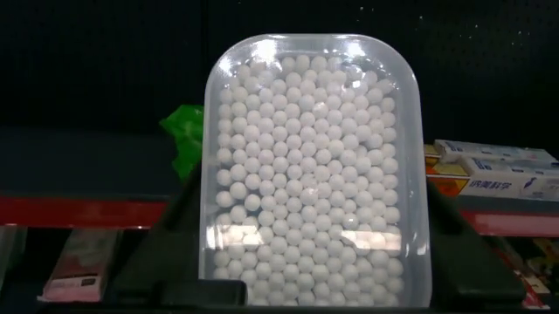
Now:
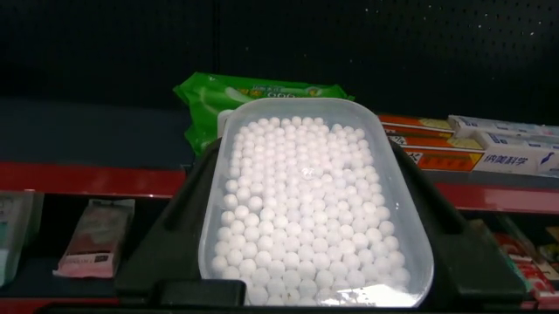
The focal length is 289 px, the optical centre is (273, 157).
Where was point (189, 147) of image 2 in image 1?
[177, 178]
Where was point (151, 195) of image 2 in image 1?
[139, 227]
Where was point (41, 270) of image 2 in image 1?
[25, 294]
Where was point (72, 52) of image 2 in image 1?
[59, 75]
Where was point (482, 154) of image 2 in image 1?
[467, 180]
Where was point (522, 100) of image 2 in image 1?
[507, 119]
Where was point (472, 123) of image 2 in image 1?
[458, 148]
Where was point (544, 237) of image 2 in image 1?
[531, 251]
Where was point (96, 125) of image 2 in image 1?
[82, 153]
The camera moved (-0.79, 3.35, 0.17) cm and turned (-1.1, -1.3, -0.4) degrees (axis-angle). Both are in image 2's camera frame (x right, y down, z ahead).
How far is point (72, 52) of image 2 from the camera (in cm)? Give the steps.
Match in image 1: (59, 75)
Lens distortion: small
With the camera's turn undone = (59, 75) rotated by (1.1, 1.3, 0.4) degrees = (68, 69)
Parallax in y = 69 - 52 = 17 px
Pixels from centre = 69 - 157 = -88 px
Depth = (focal length * move down - pixels from centre * move ahead) / parallax = (289 * 3.35 - (-88) * 0.17) / 17 = (968.15 - (-14.96)) / 17 = 983.11 / 17 = 57.8 cm
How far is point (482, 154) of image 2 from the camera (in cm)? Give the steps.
Match in image 1: (467, 180)
Lens distortion: small
With the camera's turn undone = (467, 180) rotated by (1.1, 1.3, 0.4) degrees = (476, 176)
Parallax in y = 176 - 154 = 22 px
Pixels from centre = 176 - 157 = 19 px
Depth = (focal length * move down - pixels from centre * move ahead) / parallax = (289 * 3.35 - 19 * 0.17) / 22 = (968.15 - 3.23) / 22 = 964.92 / 22 = 43.9 cm
